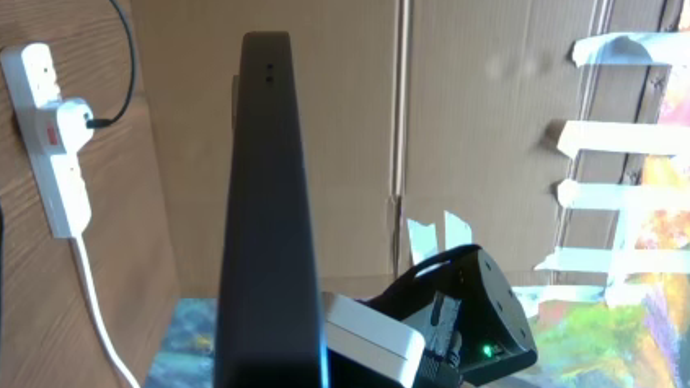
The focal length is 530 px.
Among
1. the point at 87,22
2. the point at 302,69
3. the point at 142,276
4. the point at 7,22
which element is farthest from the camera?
the point at 302,69

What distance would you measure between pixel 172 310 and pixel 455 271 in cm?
82.9

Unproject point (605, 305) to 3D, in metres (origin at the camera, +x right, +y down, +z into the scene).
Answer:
(0.518, 0.226, 1.120)

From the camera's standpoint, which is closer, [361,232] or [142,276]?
[142,276]

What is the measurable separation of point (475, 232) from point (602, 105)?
299mm

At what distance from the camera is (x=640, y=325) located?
1.14 meters

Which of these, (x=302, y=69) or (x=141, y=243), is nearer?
(x=141, y=243)

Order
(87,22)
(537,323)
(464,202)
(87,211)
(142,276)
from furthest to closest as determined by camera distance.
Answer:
1. (537,323)
2. (464,202)
3. (142,276)
4. (87,22)
5. (87,211)

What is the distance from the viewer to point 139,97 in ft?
2.85

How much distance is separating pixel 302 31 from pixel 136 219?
1.335 feet

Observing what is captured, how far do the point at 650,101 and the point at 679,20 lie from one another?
0.13m

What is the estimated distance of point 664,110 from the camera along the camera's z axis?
969 millimetres

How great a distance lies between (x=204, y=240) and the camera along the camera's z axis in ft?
3.35

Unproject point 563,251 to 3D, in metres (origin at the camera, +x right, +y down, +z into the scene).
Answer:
(0.412, 0.113, 1.065)

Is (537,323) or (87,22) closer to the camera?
(87,22)

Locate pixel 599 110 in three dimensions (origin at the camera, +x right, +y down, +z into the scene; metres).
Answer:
(0.423, -0.139, 0.959)

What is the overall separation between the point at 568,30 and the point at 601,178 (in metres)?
0.27

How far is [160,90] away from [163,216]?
232 millimetres

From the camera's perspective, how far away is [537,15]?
2.928 feet

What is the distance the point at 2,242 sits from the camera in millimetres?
462

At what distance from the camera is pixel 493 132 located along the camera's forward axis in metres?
0.96

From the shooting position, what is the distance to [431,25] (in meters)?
0.89

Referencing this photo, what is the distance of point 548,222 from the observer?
1.04m
